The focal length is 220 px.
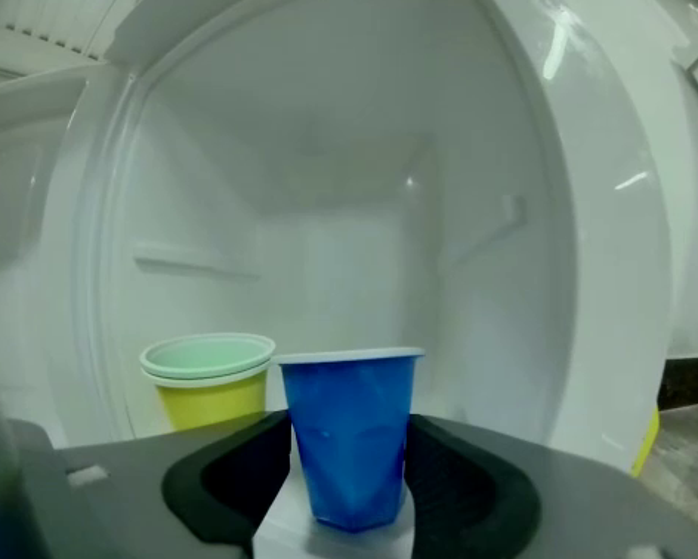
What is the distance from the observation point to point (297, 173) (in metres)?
0.244

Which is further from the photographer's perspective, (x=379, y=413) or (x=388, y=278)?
(x=388, y=278)

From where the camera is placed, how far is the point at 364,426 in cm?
6.6

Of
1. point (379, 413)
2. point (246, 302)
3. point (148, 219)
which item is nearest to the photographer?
point (379, 413)

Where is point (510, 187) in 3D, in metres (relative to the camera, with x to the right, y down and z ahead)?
(0.061, -0.037, 0.073)

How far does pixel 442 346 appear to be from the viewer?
17.6 cm

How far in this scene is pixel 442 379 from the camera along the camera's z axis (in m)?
0.170

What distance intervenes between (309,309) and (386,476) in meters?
0.175

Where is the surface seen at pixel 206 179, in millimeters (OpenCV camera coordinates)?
(-139, -101, 193)

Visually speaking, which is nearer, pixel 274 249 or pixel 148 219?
pixel 148 219

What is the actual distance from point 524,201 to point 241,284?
0.249m

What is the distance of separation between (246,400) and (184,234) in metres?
0.158

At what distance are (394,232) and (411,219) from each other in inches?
0.79

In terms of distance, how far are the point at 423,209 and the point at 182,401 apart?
219 millimetres

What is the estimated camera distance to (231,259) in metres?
0.224

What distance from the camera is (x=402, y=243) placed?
0.200 m

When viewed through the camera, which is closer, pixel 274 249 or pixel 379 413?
pixel 379 413

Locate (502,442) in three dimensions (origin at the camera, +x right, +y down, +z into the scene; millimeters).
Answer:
(45, 47, 47)

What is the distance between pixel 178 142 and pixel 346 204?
170 millimetres

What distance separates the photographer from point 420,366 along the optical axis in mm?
184

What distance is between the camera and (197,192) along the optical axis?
0.604ft

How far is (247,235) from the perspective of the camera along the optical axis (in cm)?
24.7

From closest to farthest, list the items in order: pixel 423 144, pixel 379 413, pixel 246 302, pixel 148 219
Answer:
pixel 379 413 → pixel 148 219 → pixel 423 144 → pixel 246 302
